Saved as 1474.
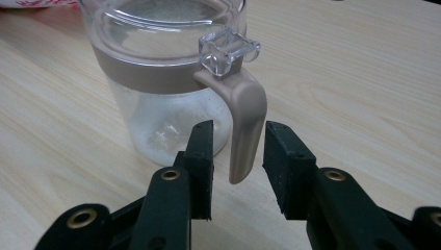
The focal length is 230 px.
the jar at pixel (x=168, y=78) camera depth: 10 centimetres
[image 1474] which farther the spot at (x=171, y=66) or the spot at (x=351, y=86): the spot at (x=351, y=86)
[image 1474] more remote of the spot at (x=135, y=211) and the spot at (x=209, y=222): the spot at (x=209, y=222)
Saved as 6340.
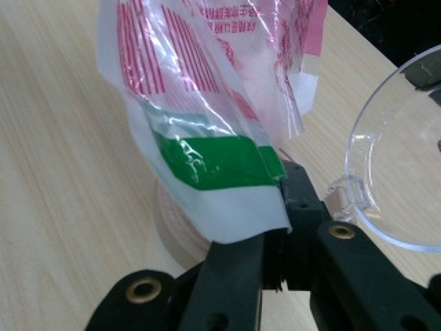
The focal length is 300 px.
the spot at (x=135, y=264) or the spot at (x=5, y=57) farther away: the spot at (x=5, y=57)
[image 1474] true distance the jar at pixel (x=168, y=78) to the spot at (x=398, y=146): 20 centimetres
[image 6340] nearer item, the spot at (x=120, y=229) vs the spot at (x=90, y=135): the spot at (x=120, y=229)
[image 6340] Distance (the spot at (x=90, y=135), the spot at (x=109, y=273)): 11 centimetres
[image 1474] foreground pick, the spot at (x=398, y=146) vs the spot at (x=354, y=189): the spot at (x=354, y=189)
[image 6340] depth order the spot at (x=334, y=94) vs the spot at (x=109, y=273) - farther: the spot at (x=334, y=94)
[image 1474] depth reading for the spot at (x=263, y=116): 9 centimetres
